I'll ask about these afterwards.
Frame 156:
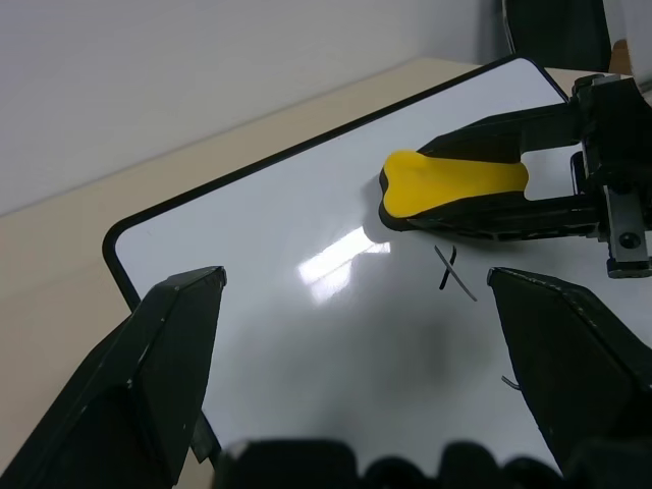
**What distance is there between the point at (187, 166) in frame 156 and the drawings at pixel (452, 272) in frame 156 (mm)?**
Just about 337 mm.

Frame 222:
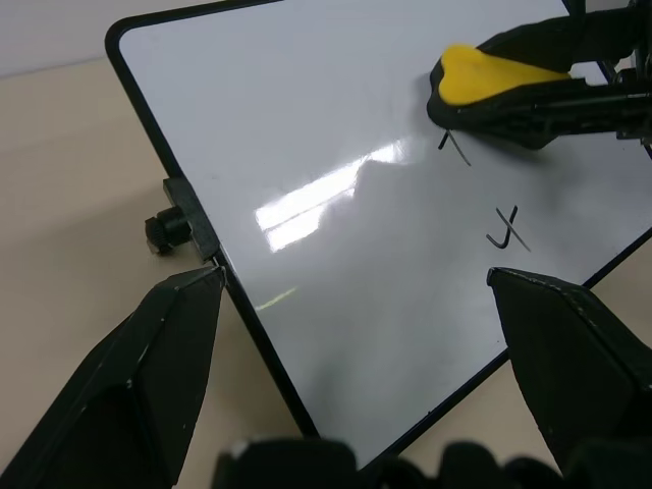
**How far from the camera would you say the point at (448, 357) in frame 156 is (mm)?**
Estimated at 170 mm.

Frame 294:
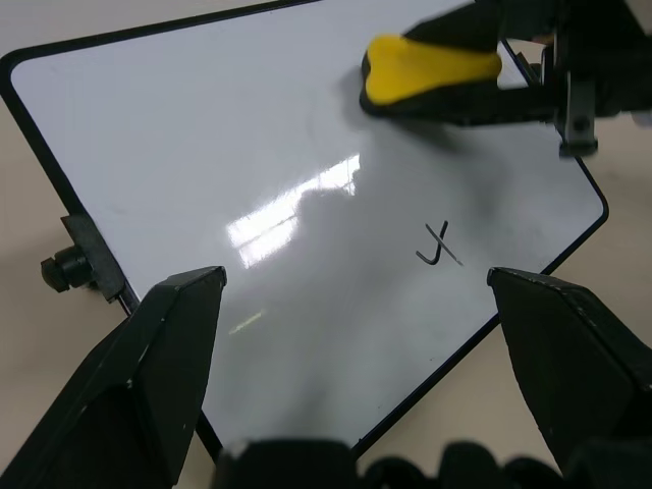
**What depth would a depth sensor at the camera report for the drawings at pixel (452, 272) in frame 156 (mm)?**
Roughly 187 mm from the viewpoint.

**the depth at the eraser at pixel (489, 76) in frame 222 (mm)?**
I'd estimate 185 mm.

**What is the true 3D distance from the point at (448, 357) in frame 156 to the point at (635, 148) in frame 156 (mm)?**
Around 105 mm, point to point.

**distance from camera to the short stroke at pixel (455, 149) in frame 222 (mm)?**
198 mm.

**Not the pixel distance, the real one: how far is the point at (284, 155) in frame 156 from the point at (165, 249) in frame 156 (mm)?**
Around 70 mm.

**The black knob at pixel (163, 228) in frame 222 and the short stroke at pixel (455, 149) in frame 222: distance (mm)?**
Roughly 140 mm.

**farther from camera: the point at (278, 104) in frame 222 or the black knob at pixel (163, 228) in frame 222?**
The point at (278, 104) in frame 222.

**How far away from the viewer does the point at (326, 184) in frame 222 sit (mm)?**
168 mm.

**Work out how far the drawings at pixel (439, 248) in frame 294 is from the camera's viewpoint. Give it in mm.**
Maybe 195 mm.

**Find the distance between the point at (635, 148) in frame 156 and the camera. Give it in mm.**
Around 143 mm.

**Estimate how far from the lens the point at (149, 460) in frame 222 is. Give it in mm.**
I'd estimate 65 mm.

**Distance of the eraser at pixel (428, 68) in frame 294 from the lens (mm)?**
Estimated at 188 mm.

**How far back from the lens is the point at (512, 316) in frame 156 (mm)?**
Around 96 mm.

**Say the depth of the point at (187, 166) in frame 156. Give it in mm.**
It's roughly 433 mm from the lens.

